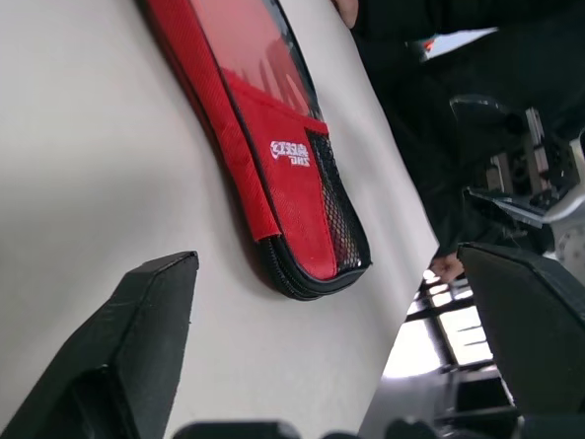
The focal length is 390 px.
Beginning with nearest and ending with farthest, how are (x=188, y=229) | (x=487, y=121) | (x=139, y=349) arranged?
(x=139, y=349) < (x=188, y=229) < (x=487, y=121)

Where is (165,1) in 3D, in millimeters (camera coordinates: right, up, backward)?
(-60, 102, -178)

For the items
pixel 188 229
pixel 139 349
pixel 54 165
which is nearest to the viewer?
pixel 139 349

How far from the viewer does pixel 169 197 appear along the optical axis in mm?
160

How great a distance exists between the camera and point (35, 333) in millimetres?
101

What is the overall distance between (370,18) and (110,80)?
65.1 centimetres

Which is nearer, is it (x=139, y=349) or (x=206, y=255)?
(x=139, y=349)

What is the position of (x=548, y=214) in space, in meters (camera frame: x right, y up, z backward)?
(0.193, 0.004, -0.291)

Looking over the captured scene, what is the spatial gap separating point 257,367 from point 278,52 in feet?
0.722

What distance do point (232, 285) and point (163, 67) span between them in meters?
0.109

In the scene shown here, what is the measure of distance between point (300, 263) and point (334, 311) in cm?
8.9

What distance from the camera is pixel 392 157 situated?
25.80 inches

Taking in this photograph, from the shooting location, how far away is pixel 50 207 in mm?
114

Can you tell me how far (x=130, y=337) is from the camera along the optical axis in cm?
6.2

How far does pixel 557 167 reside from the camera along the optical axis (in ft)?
0.912

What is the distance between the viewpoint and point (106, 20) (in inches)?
6.31

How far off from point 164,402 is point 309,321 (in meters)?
0.163

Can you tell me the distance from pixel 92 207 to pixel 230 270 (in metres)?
0.072

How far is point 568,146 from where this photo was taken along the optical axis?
0.277 meters

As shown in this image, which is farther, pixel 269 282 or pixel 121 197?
pixel 269 282

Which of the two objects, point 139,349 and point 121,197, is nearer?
point 139,349

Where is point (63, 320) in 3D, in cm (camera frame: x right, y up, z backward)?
(-6.5, -2.9, -10.8)

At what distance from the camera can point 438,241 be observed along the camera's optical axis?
29.30 inches
